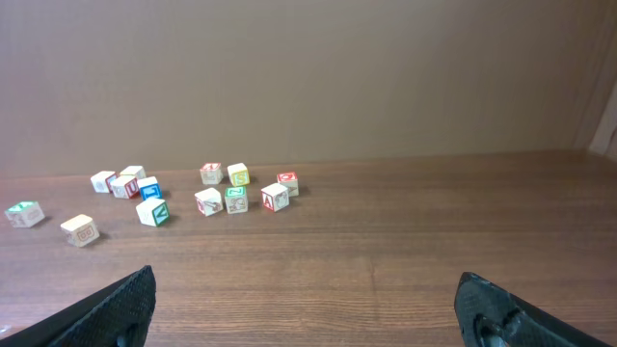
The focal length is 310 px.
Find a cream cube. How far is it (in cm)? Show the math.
Pixel: (80, 229)
Edge pixels: (74, 218), (87, 244)
Size in pixels = sqrt((87 - 74)^2 + (244 - 218)^2) = 29 px
True size ≈ 4.0 cm
Depth = focal length * true size / size in pixels = 310 * 4.0 / 29 = 42.8 cm
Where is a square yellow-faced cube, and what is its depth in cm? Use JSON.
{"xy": [238, 172], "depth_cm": 54.4}
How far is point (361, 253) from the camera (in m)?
0.380
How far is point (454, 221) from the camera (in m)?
0.425
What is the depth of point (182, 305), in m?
0.324
